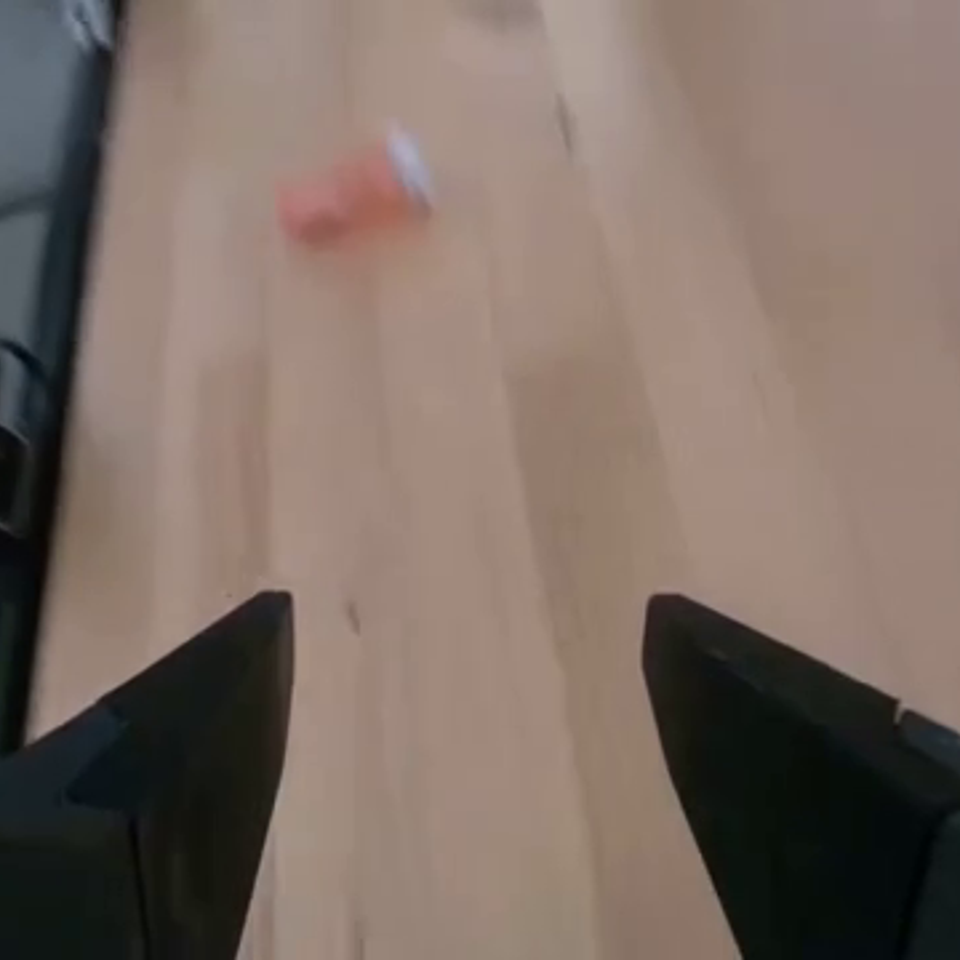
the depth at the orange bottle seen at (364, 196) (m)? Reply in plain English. I'd estimate 0.38 metres.
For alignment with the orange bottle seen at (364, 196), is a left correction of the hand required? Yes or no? yes
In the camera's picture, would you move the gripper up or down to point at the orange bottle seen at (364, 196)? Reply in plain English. I'd say up.
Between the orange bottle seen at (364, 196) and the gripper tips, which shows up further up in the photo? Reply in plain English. In the photo, the orange bottle seen at (364, 196) appears further up.
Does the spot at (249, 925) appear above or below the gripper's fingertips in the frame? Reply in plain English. The spot at (249, 925) appears below the gripper's fingertips in the frame.
